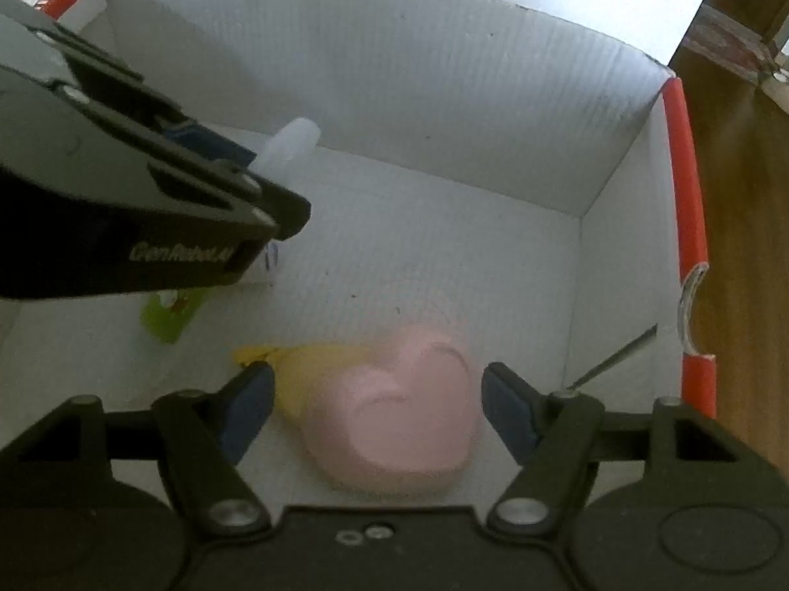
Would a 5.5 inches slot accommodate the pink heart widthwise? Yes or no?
yes
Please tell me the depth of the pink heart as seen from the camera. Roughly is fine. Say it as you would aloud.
six inches
